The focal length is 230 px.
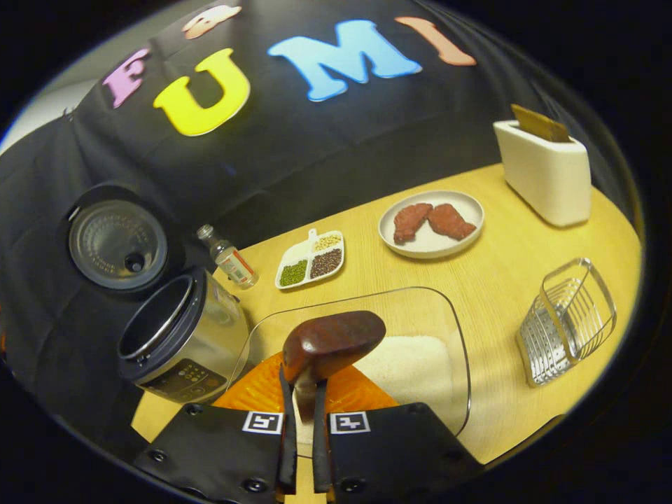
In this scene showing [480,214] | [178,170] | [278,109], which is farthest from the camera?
[178,170]

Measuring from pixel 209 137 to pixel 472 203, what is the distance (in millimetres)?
719

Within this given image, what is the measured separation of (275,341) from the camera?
33.3cm

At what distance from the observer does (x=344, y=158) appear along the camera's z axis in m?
0.570

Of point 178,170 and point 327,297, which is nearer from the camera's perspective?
point 327,297

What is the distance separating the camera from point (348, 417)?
0.063 meters

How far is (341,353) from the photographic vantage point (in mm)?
70

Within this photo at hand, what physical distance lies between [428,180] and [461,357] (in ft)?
1.805

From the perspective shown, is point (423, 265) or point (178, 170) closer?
point (423, 265)

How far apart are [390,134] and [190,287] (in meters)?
0.607

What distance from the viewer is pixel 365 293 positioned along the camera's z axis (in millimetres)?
361

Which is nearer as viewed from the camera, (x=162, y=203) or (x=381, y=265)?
(x=381, y=265)

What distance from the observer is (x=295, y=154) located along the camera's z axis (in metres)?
0.566

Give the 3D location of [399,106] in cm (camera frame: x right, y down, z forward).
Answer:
(18.7, -44.0, 46.2)

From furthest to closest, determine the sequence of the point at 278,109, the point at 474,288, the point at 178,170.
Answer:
the point at 178,170 → the point at 278,109 → the point at 474,288

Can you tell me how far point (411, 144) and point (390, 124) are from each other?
0.279ft

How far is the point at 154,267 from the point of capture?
1.060 ft

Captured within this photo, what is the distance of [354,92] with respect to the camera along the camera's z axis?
1.466ft

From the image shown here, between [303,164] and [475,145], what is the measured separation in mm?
533

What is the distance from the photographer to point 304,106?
1.564 ft

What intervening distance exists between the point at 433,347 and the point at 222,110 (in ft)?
2.503

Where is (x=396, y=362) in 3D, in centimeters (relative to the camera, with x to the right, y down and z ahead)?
(7.7, 14.8, 23.2)

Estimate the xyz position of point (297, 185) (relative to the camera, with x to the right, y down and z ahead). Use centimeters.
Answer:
(-10.9, -22.3, 62.4)
